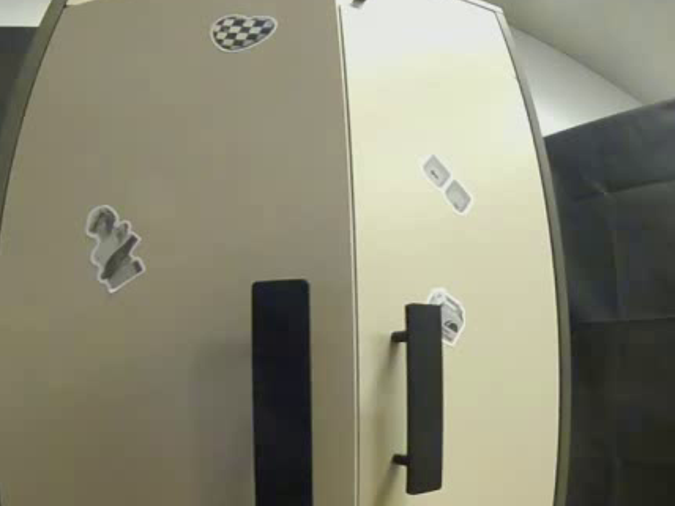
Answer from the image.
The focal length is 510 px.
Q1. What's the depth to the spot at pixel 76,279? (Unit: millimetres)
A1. 295 millimetres

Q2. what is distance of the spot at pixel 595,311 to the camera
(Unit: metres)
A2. 1.169 metres

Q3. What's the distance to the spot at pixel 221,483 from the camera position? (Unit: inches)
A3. 9.7 inches

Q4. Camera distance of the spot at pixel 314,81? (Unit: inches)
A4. 12.3 inches

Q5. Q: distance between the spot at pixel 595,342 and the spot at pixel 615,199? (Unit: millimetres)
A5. 429 millimetres

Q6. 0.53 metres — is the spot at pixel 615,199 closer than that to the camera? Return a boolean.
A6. false

